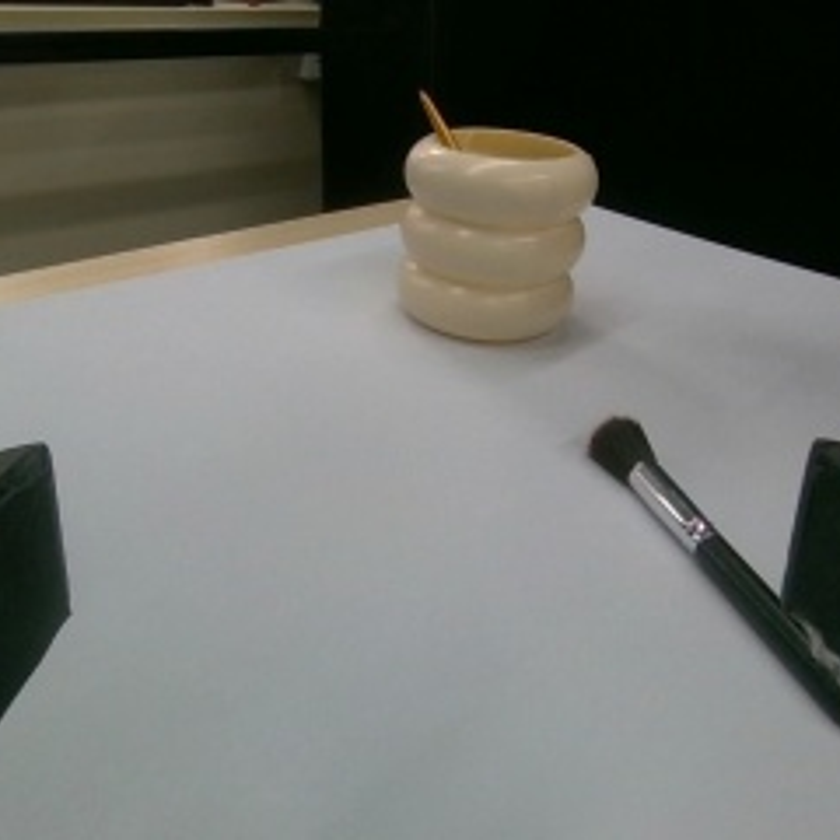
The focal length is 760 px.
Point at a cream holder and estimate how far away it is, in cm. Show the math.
Position in the image: (502, 190)
Endpoints: (400, 225), (581, 244)
Span in the image = sqrt((581 - 400)**2 + (244 - 225)**2) = 182 px
True span ~ 9.8 cm
Depth = focal length * true span / span in the image = 760 * 9.8 / 182 = 40.9 cm
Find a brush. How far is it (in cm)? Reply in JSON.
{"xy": [621, 453], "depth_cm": 31.4}
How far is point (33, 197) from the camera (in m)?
1.508
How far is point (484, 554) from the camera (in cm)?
27.2
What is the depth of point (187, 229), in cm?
176.2
